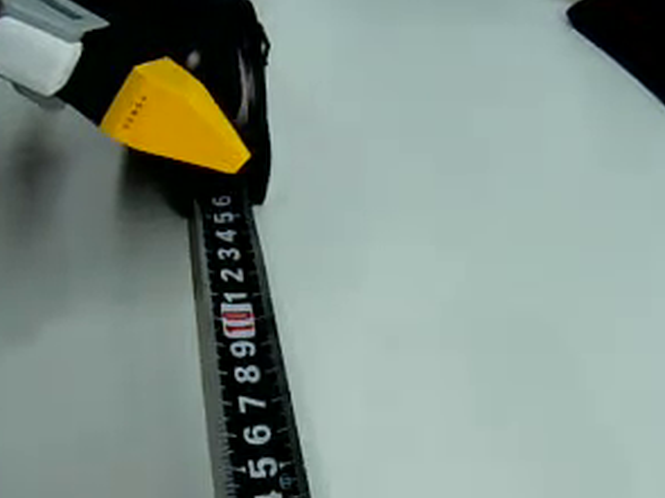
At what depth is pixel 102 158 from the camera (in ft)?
0.74

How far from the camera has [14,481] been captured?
116 mm

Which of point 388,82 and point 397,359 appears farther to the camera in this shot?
point 388,82

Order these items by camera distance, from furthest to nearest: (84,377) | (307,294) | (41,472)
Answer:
(307,294) → (84,377) → (41,472)

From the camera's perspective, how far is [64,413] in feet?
0.44

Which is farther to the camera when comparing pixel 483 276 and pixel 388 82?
pixel 388 82

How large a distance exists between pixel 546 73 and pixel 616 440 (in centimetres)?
27.9

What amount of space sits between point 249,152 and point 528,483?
14.8cm

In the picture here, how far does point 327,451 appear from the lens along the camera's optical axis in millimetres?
133

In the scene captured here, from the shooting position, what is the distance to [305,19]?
35.8 centimetres

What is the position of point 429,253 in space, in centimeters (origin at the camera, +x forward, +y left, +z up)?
(18.8, -3.8, -0.1)

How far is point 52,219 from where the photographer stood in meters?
0.20

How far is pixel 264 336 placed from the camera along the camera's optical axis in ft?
0.45

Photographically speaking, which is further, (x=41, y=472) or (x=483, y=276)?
(x=483, y=276)

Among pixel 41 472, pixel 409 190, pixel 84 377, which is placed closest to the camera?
pixel 41 472

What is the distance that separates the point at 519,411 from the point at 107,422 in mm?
136

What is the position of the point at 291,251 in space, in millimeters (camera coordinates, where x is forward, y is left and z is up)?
(190, 16, -1)

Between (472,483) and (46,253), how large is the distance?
19.0 centimetres

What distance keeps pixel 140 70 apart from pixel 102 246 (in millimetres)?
75

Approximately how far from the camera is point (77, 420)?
132mm

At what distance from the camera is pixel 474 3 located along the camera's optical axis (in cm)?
41.7

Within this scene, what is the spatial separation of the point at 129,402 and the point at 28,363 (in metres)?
0.05

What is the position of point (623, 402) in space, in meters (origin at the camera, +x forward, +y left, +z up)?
(0.148, -0.110, -0.049)
